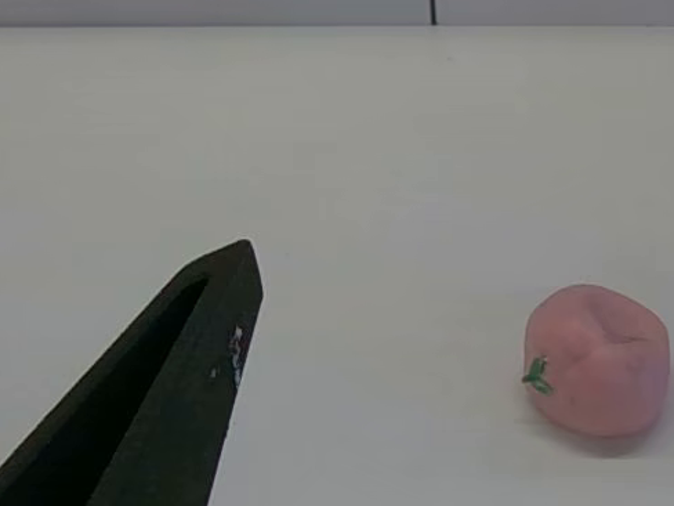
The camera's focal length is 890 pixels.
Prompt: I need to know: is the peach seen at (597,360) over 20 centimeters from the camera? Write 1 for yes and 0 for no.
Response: 1

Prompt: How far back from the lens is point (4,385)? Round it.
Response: The z-distance from the camera to point (4,385) is 40 centimeters.

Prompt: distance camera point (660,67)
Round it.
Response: In camera coordinates, point (660,67) has a depth of 58 centimeters.

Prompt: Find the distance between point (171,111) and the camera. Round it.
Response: The depth of point (171,111) is 60 centimeters.

